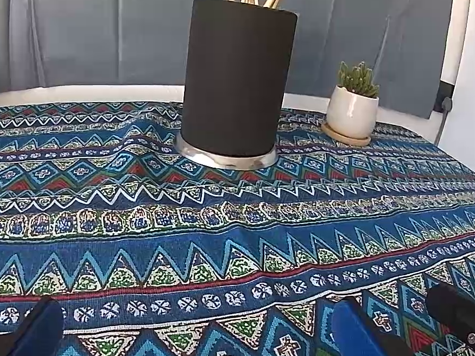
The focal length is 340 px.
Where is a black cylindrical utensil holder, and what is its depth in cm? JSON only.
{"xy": [240, 44], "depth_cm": 27.4}
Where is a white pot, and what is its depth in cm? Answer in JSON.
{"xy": [352, 115], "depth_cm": 43.5}
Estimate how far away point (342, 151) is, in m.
0.418
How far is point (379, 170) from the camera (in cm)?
38.4
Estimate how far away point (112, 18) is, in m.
0.499
